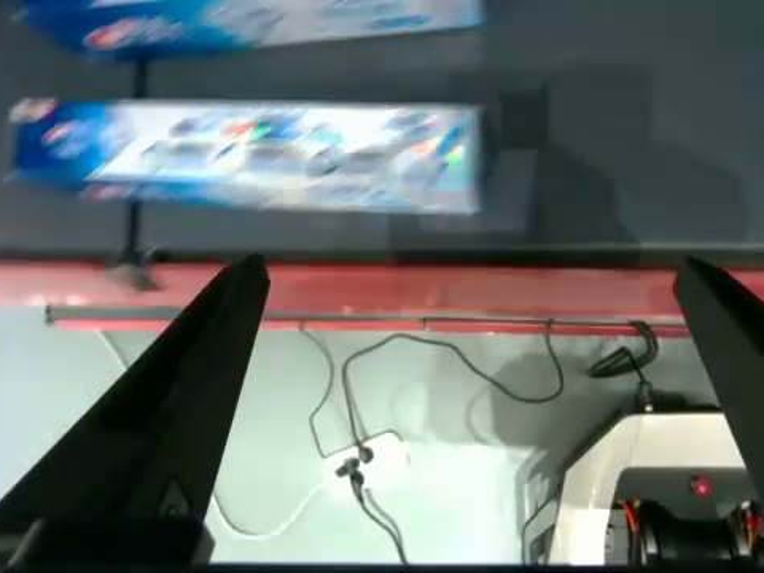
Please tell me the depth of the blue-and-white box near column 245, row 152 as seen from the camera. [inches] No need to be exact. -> 8 in.
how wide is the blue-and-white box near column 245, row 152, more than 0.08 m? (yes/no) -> No.
